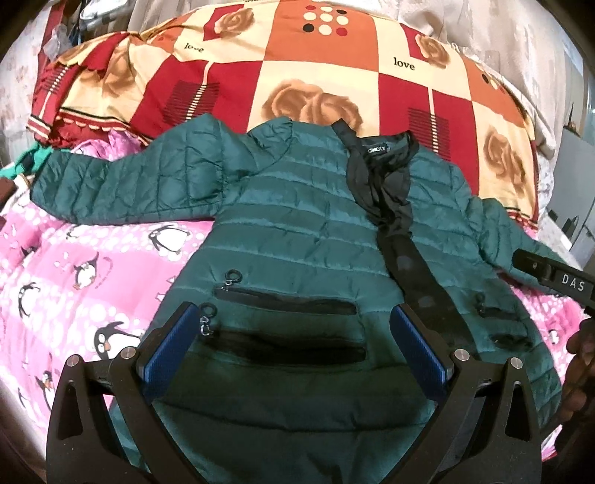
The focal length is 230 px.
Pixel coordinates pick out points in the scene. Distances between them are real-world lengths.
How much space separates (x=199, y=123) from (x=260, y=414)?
349 mm

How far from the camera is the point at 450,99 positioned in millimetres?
377

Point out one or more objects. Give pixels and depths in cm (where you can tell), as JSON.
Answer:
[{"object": "dark green quilted jacket", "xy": [298, 238], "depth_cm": 23.7}, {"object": "pink penguin-print blanket", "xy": [74, 276]}]

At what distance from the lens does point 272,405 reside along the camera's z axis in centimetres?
10.2

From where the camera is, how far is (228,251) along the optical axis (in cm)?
20.3

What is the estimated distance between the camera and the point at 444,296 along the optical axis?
7.60 inches

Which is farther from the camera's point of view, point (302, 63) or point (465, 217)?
point (302, 63)

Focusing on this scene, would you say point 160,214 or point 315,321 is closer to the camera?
point 315,321

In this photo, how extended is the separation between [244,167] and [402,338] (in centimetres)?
27.7

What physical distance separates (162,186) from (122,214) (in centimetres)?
7.2

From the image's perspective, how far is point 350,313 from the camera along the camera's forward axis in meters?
0.166

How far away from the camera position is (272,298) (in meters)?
0.172

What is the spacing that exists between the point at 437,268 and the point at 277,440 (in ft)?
0.821

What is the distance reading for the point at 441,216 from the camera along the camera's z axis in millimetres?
339

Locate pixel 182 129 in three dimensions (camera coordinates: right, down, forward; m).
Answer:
(-0.168, -0.170, 0.282)

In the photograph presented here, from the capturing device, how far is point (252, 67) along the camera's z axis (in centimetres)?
39.9

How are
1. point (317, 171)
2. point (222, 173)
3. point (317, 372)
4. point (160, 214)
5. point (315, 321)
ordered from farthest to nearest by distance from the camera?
point (317, 171), point (222, 173), point (160, 214), point (315, 321), point (317, 372)

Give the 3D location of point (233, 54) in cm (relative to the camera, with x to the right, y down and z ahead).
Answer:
(-14.5, -44.8, 39.1)
